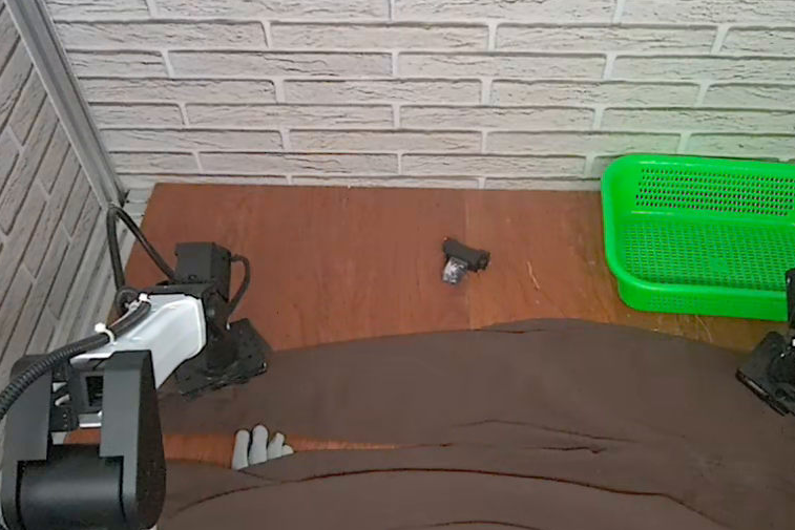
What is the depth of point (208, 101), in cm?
114.1
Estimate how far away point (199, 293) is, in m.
0.727
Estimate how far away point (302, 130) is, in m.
1.184
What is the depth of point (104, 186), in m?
1.232
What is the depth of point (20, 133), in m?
1.011
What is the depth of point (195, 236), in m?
1.195
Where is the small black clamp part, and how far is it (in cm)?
(458, 259), 114.1 cm
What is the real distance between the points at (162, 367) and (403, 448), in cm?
39.9
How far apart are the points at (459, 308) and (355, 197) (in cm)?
28.4
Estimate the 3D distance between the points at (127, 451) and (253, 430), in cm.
43.5
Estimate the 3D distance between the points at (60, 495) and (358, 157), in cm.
79.5
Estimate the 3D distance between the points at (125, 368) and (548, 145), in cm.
82.5
